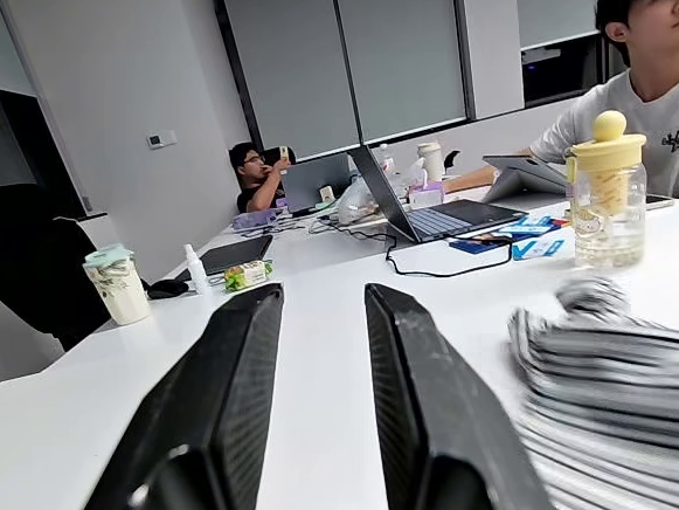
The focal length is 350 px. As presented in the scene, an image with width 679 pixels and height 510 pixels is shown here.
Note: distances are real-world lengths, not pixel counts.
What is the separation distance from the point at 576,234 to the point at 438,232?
0.315 metres

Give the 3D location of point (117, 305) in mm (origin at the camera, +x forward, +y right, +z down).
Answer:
(662, -422, 97)

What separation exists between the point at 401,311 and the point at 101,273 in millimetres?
710

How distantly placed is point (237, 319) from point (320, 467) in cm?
25.5

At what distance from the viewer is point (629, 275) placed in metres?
0.454

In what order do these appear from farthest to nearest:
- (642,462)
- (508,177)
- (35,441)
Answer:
(508,177) → (35,441) → (642,462)

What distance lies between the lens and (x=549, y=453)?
0.764ft

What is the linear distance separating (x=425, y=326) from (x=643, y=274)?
0.527 meters

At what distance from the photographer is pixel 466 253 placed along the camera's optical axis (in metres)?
0.659

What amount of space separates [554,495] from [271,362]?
0.745 ft

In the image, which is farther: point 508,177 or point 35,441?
point 508,177

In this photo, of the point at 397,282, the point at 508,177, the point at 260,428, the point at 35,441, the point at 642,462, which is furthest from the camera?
the point at 508,177

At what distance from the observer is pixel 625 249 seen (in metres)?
0.475

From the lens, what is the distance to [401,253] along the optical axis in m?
0.747

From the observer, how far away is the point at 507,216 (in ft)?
2.622

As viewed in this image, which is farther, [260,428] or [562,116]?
[562,116]

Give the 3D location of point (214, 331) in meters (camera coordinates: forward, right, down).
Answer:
(0.069, -0.025, 0.015)

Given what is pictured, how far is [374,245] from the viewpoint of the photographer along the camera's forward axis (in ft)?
2.813

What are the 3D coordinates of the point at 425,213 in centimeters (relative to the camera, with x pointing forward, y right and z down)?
(102.5, 24.7, -11.7)

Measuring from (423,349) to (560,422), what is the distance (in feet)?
0.849

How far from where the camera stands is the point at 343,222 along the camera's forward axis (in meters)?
1.174

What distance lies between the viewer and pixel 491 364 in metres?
0.332

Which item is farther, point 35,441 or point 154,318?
point 154,318
